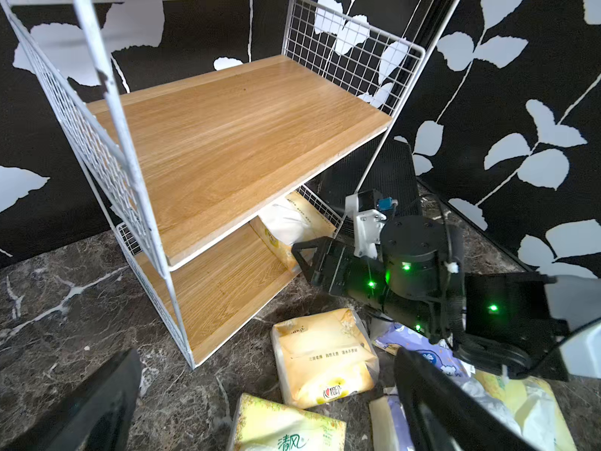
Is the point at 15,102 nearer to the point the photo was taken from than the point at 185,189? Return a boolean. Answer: false
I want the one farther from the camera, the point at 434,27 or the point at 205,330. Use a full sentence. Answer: Of the pair the point at 434,27 and the point at 205,330, the one farther out is the point at 434,27.
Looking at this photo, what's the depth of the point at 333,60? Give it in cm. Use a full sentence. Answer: The photo places the point at 333,60 at a depth of 52.3cm.
